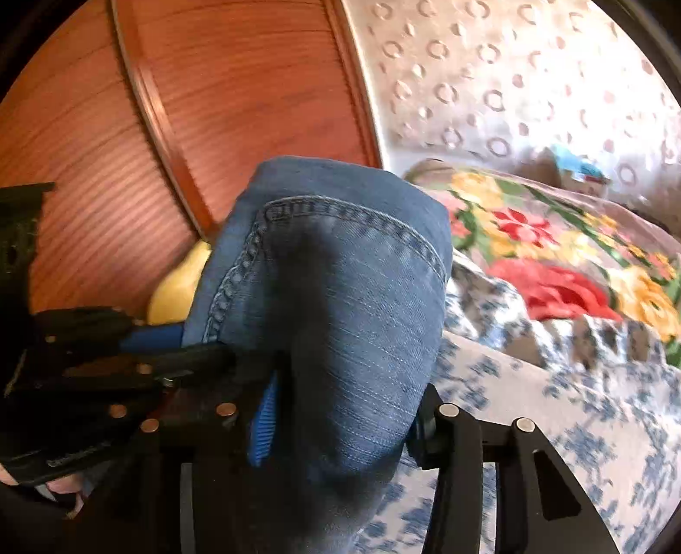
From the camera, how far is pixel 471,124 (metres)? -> 1.361 metres.
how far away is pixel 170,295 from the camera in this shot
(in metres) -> 0.405 metres.
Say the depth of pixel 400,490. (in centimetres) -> 12.2 centimetres.
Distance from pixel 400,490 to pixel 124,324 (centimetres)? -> 19.5 centimetres.
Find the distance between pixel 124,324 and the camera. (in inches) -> 4.7 inches.
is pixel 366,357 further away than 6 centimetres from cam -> Yes.
